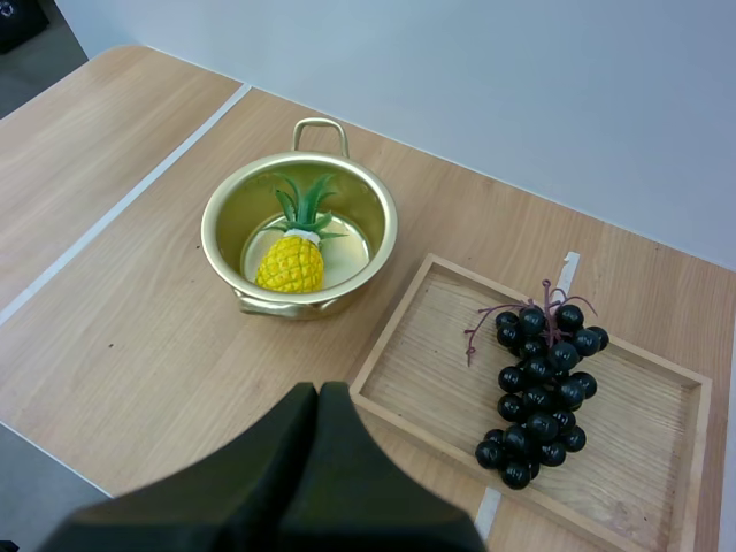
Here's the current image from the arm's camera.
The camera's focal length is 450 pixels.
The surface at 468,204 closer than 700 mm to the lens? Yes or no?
Yes

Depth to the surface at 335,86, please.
It's 518 mm away.

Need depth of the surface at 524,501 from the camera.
Somewhere near 326 mm.

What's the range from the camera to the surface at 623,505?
Roughly 329 mm.

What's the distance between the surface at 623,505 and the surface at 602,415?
My estimate is 66 mm.

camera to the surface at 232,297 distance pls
Somewhere near 420 mm.

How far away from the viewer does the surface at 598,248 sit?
Roughly 463 mm from the viewpoint.

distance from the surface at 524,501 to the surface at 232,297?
Looks like 300 mm.

